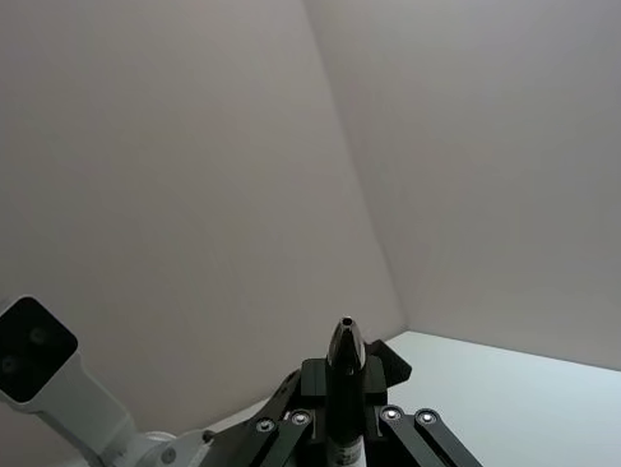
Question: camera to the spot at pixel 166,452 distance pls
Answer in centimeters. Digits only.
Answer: 28.8

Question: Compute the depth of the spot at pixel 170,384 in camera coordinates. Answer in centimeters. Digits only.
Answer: 77.6

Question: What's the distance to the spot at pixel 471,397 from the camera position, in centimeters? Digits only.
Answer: 65.6

